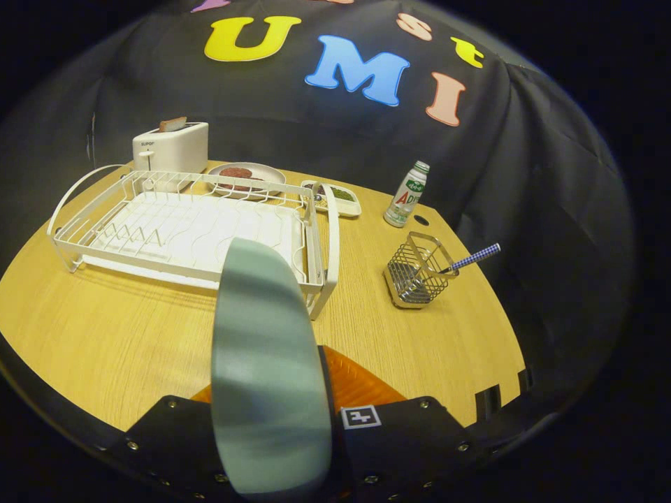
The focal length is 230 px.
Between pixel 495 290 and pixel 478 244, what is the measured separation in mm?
249

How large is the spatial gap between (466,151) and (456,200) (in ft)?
0.929

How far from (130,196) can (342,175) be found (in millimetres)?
728

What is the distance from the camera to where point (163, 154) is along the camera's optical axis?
0.334 metres

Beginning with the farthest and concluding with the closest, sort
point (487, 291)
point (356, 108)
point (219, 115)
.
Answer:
point (356, 108), point (219, 115), point (487, 291)

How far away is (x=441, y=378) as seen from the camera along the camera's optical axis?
0.243m

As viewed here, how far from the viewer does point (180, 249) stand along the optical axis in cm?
31.1

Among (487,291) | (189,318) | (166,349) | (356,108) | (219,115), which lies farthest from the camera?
(356,108)

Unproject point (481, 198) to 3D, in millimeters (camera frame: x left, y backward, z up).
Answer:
(-682, -869, 283)

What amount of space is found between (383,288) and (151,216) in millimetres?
472

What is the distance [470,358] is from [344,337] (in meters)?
0.223

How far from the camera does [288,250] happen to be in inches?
15.18

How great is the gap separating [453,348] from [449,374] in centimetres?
5.5

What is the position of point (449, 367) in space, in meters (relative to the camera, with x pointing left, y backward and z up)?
(-0.173, -0.263, -0.187)

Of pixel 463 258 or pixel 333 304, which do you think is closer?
pixel 333 304

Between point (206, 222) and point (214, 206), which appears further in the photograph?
point (214, 206)

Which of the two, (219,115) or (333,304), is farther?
(219,115)

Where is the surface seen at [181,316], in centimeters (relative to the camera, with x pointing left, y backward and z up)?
(18.5, -22.2, -9.1)

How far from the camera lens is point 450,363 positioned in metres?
0.269

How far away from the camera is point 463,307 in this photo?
1.293 ft

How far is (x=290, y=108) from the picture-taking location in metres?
0.631

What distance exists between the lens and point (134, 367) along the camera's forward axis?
13.8cm

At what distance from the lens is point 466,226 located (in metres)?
0.957
